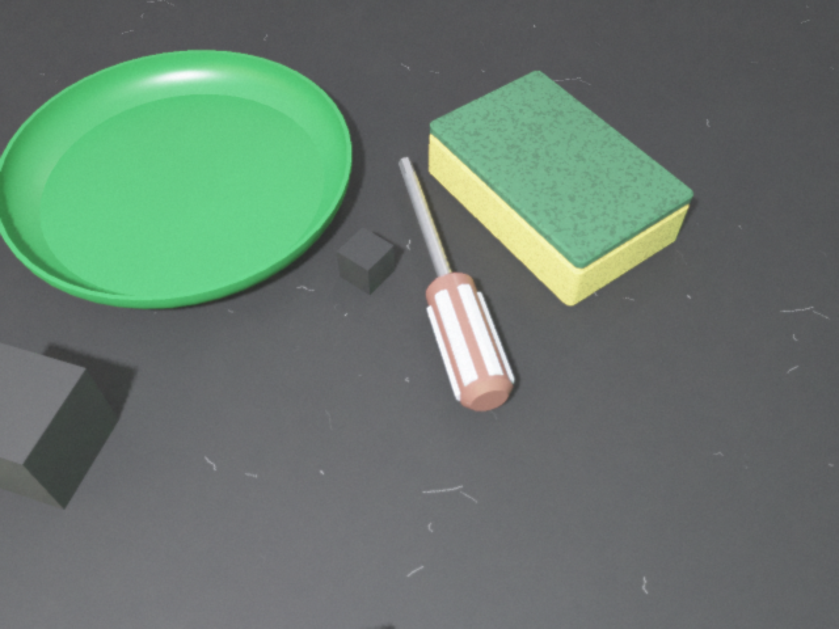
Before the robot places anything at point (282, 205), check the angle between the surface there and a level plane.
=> 0 deg
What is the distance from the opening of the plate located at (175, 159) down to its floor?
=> 1.6 cm
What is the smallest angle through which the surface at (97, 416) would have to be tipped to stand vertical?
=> 0 deg
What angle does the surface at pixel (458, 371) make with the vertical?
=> 24 deg
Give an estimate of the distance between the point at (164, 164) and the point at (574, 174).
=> 19.1 cm
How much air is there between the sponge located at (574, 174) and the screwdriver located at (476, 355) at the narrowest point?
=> 0.9 cm
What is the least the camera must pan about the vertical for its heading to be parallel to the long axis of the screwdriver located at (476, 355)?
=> 15 deg
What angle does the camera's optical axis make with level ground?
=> 54 deg
